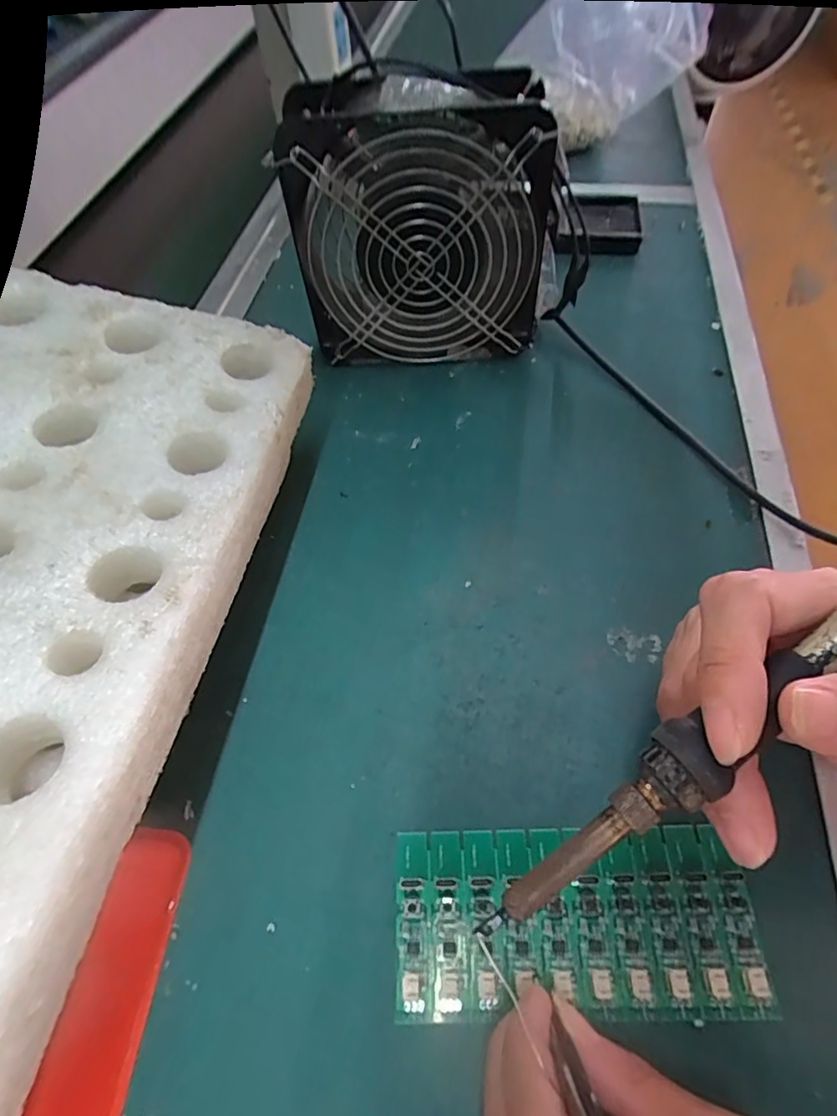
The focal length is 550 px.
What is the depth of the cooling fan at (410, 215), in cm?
35.0
